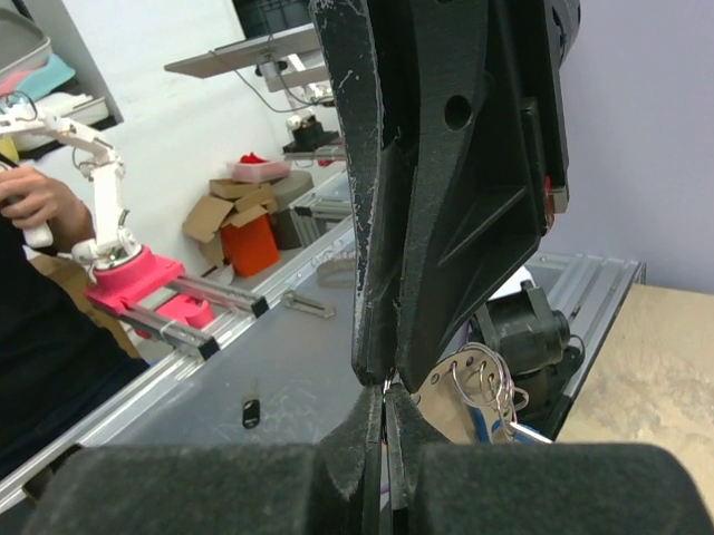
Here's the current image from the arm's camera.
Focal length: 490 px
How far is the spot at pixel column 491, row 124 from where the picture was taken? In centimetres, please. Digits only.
14.9
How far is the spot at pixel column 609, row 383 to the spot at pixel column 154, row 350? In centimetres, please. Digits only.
110.1
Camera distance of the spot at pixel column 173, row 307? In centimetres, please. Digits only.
92.1
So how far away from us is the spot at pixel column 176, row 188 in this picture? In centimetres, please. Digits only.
261.6
